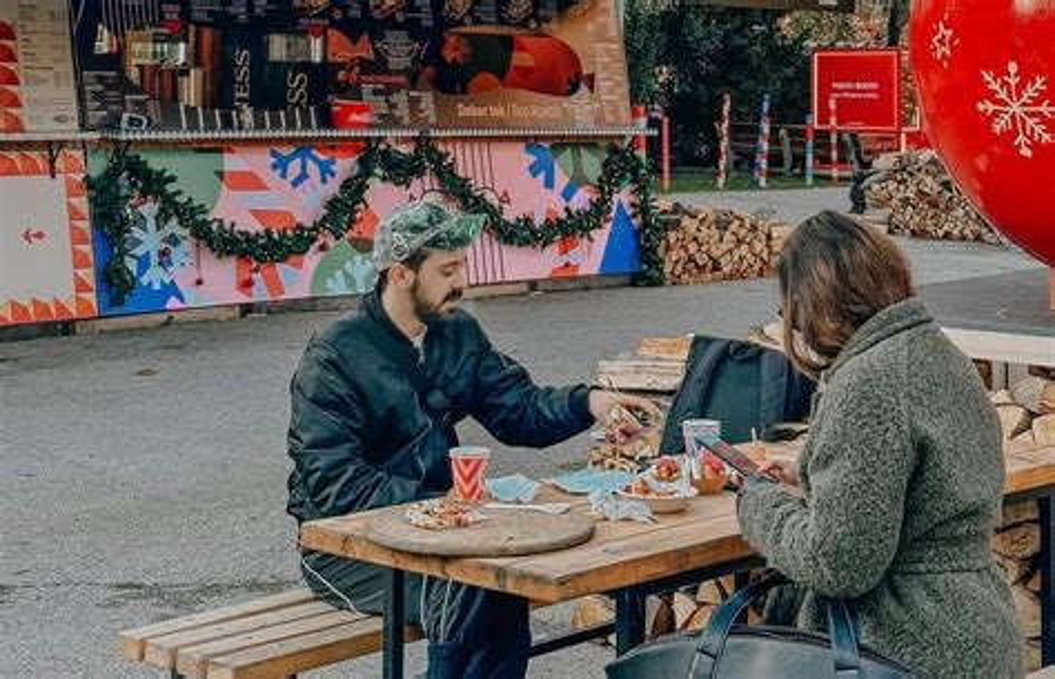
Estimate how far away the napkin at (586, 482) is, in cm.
507.0
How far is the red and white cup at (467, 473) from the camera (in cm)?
471.9
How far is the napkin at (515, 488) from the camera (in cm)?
485.9
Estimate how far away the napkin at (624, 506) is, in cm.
472.3
